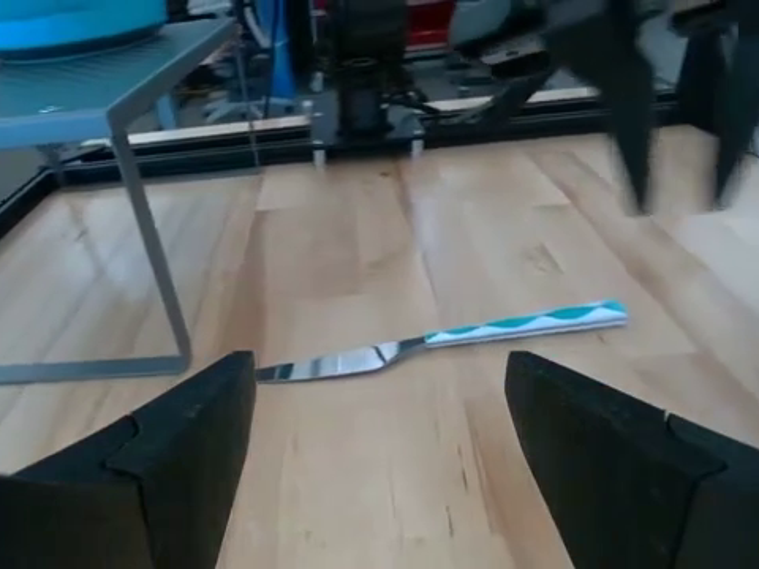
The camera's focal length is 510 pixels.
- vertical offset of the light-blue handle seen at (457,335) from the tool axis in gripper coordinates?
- 7.3 centimetres down
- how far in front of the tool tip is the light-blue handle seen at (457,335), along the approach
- 17.7 centimetres
